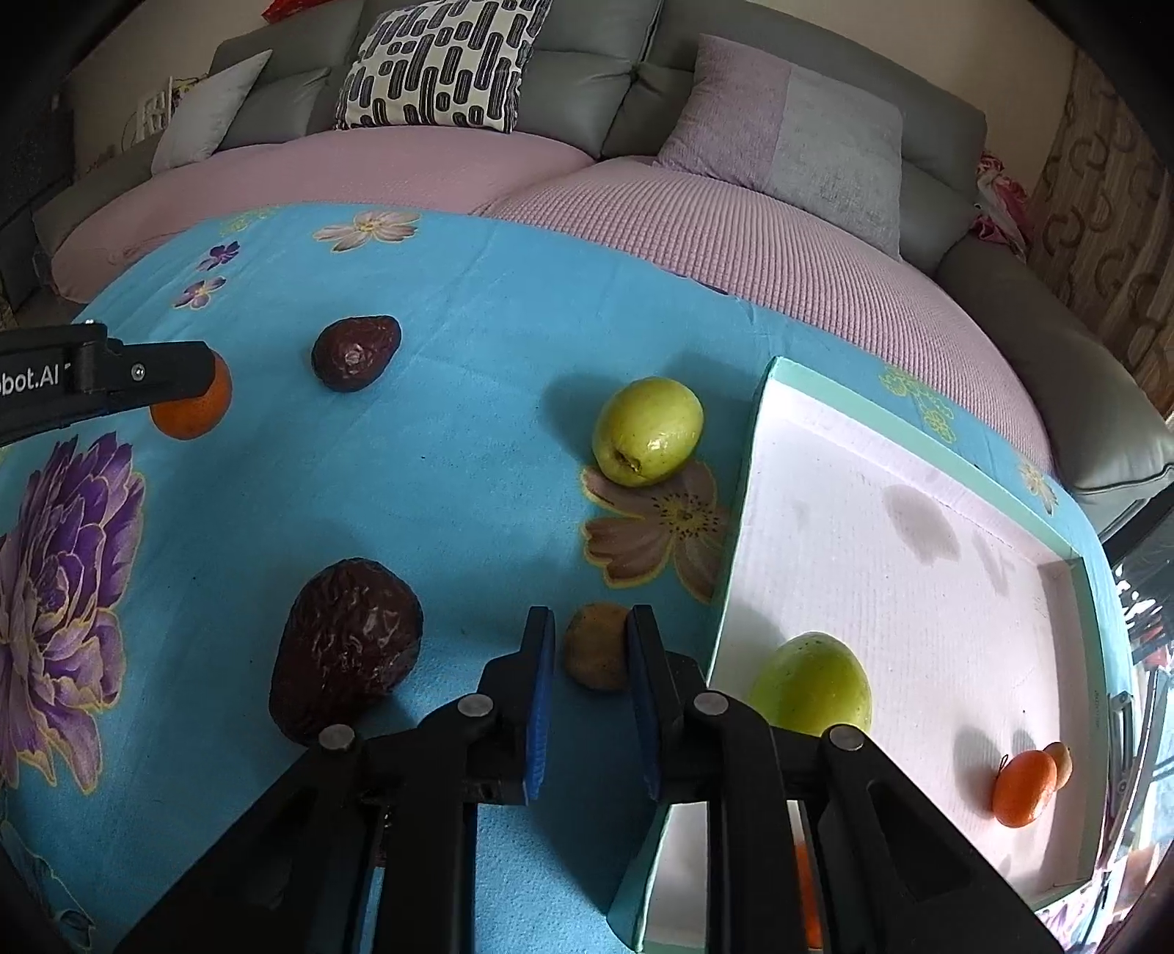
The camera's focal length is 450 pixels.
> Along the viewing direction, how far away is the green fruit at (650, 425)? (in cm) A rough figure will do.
16 cm
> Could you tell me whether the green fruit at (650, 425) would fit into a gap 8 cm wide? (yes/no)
yes
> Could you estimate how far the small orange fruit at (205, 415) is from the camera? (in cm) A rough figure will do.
11 cm
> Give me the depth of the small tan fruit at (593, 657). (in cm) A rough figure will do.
12 cm
